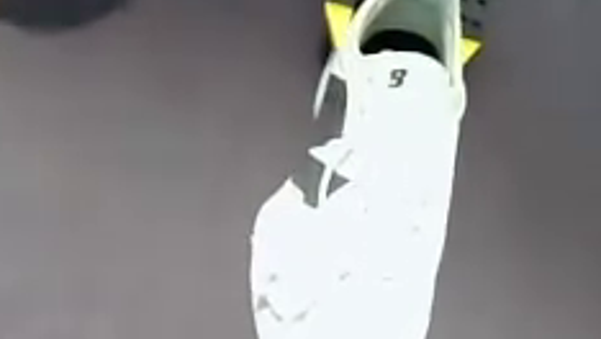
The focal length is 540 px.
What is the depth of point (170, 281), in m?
0.327
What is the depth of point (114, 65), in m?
0.368
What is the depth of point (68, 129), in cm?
34.4
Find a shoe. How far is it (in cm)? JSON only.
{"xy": [353, 232], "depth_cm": 27.5}
